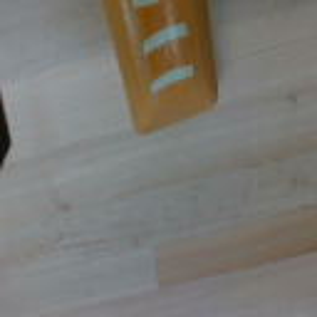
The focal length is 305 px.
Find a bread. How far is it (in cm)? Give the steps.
Pixel: (164, 60)
Opposite edges: (119, 68), (211, 49)
Span in pixels = sqrt((211 - 119)**2 + (68 - 49)**2) = 94 px
Physical span ~ 4.5 cm
Distance = focal length * physical span / span in pixels = 305 * 4.5 / 94 = 14.6 cm
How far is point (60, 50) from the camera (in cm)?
15.9
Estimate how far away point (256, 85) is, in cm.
17.3
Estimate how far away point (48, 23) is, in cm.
15.3
